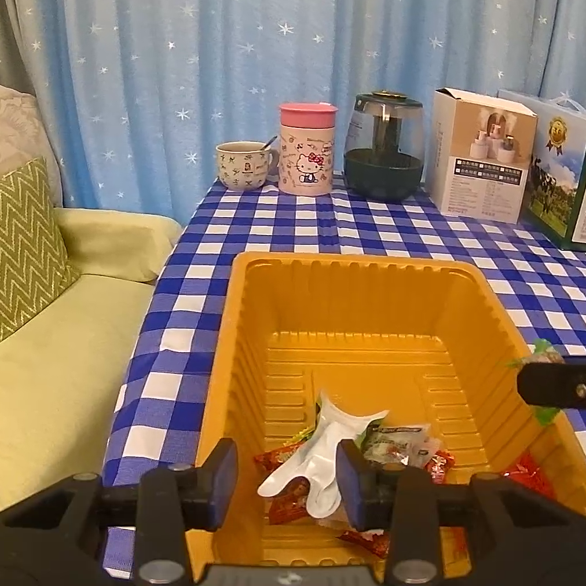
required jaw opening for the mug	84 mm
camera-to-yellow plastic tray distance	298 mm
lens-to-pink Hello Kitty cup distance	594 mm
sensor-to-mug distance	613 mm
